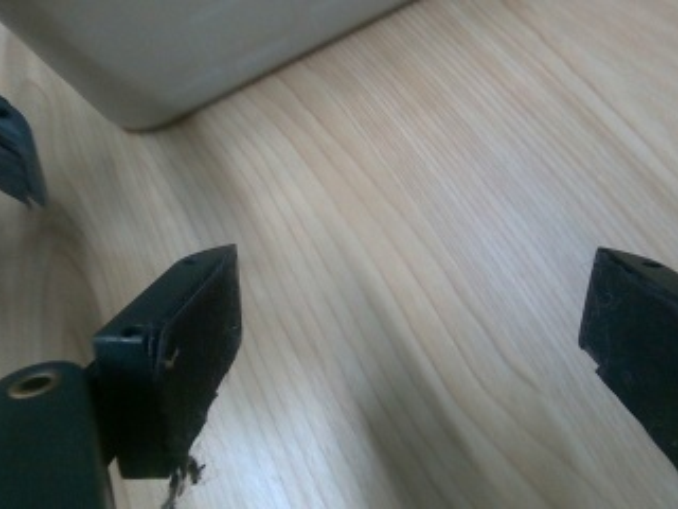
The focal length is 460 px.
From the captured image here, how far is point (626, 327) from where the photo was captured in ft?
0.260

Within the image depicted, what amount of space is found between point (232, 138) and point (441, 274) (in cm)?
11.0

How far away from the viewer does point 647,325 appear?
0.074m

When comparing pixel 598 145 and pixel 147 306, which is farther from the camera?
pixel 598 145

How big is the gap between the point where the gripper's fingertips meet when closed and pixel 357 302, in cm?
4.2

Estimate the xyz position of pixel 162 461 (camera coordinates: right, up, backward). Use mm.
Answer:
(-25, -30, -68)

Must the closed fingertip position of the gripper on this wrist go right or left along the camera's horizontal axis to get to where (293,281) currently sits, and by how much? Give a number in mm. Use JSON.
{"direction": "left", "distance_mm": 31}

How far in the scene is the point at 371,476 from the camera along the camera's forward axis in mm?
127

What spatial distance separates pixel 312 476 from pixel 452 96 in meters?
0.147

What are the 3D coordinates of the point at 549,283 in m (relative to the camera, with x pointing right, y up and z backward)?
(0.066, -0.009, -0.139)

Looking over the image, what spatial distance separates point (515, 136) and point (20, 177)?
0.153 metres

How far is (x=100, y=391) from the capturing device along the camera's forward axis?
6.5 cm

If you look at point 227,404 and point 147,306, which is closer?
point 147,306

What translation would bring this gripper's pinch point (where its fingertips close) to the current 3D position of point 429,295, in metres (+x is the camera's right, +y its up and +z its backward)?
(0.014, -0.007, -0.035)

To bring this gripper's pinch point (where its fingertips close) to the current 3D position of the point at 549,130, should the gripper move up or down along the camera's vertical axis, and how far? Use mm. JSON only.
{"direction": "up", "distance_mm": 52}

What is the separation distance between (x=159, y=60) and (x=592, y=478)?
0.203 meters

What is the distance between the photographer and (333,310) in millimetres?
152

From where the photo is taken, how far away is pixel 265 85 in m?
0.211

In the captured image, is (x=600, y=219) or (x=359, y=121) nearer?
(x=600, y=219)

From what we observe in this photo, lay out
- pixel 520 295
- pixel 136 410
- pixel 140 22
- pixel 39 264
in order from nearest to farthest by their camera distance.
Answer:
1. pixel 136 410
2. pixel 520 295
3. pixel 140 22
4. pixel 39 264

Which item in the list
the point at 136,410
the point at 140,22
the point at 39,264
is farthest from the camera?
the point at 39,264

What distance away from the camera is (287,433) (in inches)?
5.43

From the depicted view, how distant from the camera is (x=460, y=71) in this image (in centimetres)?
18.8

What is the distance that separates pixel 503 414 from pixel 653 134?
0.112 m

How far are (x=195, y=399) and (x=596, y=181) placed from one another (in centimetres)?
14.2

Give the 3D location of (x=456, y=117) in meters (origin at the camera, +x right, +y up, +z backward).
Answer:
(0.046, 0.053, -0.178)

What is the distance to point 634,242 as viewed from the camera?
0.454 feet
